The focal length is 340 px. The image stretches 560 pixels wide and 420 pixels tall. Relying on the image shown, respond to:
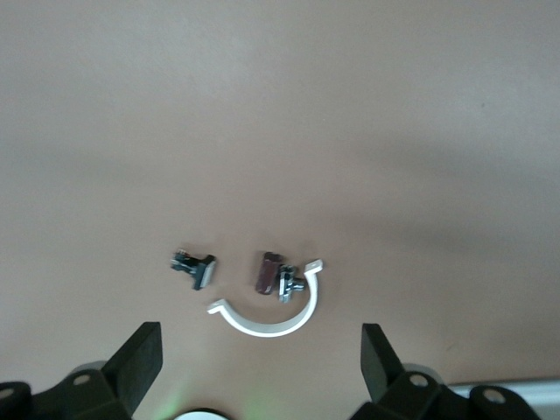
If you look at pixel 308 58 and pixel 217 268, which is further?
pixel 217 268

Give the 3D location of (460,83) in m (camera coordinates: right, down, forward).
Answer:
(0.227, -0.166, 0.429)

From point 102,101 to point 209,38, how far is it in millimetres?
175

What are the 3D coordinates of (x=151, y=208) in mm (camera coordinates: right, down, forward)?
(-201, -8, 519)

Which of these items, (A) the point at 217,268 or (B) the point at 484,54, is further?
(A) the point at 217,268

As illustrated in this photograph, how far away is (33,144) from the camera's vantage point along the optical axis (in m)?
0.500

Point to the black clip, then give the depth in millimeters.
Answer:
[193, 268], 527 millimeters

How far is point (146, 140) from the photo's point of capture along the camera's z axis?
0.485 m

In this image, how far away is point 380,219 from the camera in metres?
0.497

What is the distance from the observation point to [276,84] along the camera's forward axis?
17.59 inches

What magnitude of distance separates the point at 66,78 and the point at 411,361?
69.0cm

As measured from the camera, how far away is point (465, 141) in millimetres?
452

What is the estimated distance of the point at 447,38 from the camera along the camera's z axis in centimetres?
41.4

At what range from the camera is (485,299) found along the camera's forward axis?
52.8 centimetres

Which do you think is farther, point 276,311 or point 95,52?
point 276,311

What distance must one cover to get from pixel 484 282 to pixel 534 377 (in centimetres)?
21.2

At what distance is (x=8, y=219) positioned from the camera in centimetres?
54.4

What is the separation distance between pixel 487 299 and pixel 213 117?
0.500 metres
